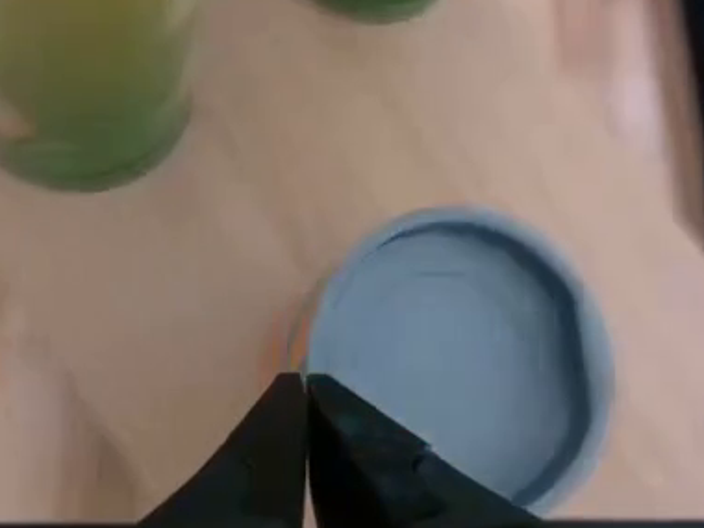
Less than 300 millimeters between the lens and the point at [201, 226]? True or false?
True.
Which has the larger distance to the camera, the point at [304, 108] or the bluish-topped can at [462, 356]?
The point at [304, 108].
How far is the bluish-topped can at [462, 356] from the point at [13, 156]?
~125 millimeters.
